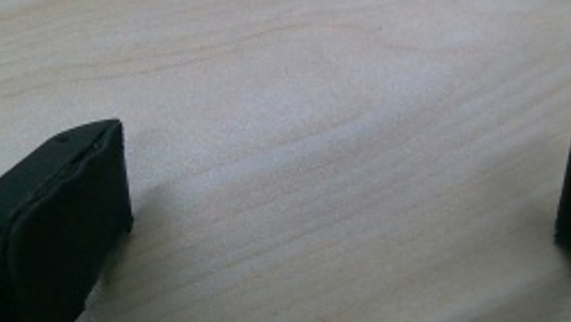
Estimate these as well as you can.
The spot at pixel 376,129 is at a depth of 108 mm.
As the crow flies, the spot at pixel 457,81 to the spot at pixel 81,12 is 93 mm.
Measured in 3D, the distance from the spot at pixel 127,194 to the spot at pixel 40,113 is 32 mm.
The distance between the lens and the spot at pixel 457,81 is 112 mm.
